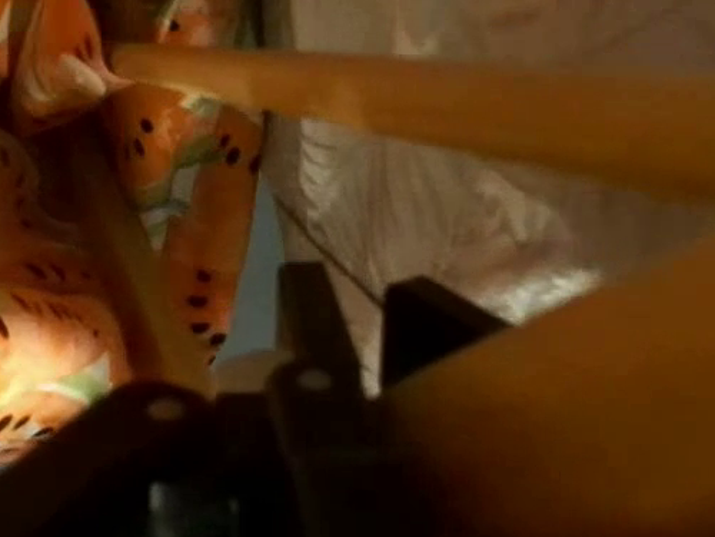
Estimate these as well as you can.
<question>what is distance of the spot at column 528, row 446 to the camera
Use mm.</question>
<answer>105 mm.</answer>
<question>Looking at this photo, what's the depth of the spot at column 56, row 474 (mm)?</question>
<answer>104 mm.</answer>
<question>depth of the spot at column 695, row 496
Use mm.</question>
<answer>95 mm.</answer>
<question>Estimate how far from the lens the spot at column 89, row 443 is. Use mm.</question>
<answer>111 mm.</answer>
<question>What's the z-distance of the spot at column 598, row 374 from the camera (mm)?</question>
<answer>101 mm.</answer>
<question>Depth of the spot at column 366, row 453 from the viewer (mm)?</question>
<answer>106 mm.</answer>
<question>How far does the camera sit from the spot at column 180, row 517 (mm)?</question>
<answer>120 mm.</answer>
